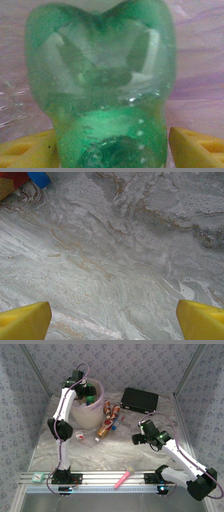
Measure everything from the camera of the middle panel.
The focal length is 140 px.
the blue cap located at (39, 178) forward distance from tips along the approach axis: 18.5 centimeters.
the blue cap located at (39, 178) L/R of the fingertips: Left.
